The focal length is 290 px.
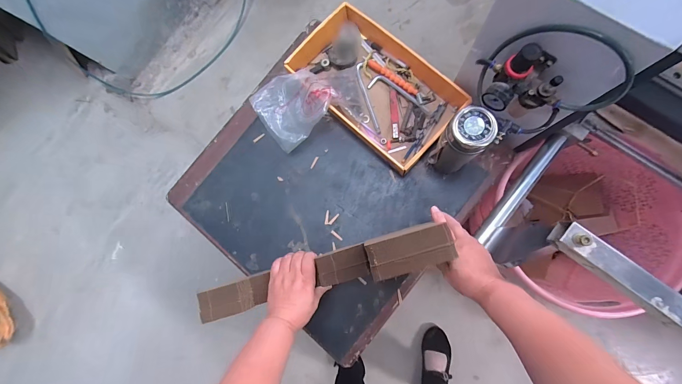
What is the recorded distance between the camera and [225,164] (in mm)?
719

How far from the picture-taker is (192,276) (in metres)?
1.151

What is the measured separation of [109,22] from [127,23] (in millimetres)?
60

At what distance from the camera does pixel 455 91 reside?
60.5 centimetres

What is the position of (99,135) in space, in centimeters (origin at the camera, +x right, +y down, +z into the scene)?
(-104.3, -24.2, 126.8)

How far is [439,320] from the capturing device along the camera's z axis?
1.045m

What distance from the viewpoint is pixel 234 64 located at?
127.3cm

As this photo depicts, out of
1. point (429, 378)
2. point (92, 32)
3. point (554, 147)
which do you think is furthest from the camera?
point (92, 32)

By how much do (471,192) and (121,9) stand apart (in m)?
1.371

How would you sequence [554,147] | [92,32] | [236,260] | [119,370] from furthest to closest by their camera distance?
[119,370]
[92,32]
[236,260]
[554,147]

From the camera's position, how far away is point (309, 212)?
66.2 centimetres

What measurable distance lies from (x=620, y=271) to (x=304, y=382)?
99.6cm

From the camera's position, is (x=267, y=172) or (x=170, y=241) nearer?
(x=267, y=172)

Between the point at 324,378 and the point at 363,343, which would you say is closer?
the point at 363,343

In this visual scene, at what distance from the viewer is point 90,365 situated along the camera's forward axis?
125.9 centimetres

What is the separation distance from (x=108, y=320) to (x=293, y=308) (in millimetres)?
1272

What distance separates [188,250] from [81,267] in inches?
22.46

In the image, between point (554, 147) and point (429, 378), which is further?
point (429, 378)

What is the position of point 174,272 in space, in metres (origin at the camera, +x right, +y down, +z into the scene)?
(-0.661, 0.320, 1.169)

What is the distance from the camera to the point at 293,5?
3.907 feet

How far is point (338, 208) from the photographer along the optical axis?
0.653 metres

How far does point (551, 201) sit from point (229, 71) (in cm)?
130.2

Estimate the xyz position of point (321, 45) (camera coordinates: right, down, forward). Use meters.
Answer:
(-0.046, -0.341, 0.686)
